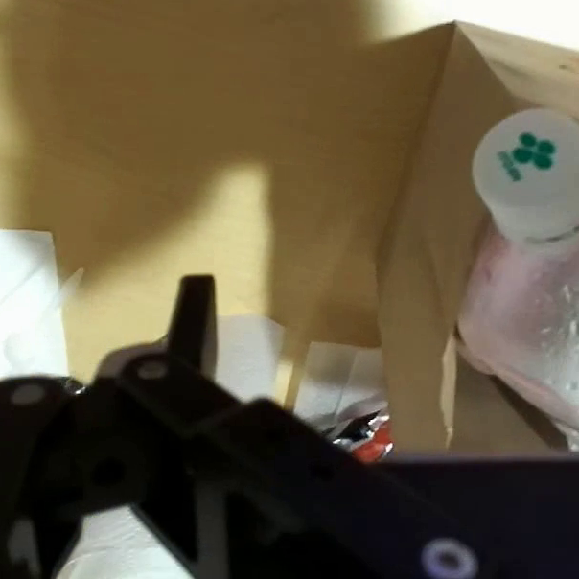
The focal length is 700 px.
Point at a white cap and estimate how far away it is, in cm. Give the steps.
Location: (541, 174)
Edge pixels: (504, 119), (578, 238)
Size in the image = sqrt((578 - 504)**2 + (238 - 119)**2) = 140 px
True size ~ 3.7 cm
Depth = focal length * true size / size in the image = 700 * 3.7 / 140 = 18.5 cm
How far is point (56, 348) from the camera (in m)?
0.68
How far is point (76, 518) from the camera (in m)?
0.11
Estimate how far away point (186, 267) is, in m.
0.63
